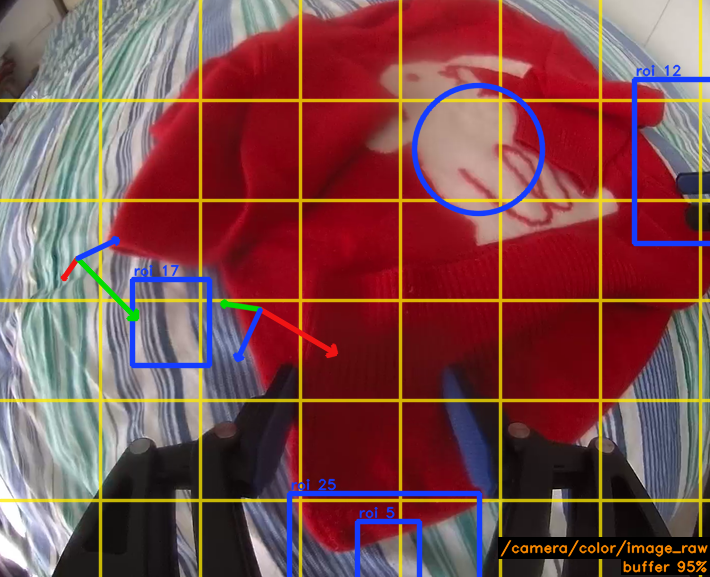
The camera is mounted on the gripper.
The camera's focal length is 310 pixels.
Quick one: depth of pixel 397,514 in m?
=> 0.092 meters
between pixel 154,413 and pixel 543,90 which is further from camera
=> pixel 543,90
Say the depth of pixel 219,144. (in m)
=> 0.132 meters
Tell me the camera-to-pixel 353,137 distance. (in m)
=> 0.147 meters
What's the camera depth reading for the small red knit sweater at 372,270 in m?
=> 0.131 meters
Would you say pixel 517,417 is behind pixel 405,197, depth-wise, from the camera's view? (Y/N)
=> N
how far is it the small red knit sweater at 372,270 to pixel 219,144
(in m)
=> 0.100 meters
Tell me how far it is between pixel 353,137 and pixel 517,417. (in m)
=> 0.152 meters
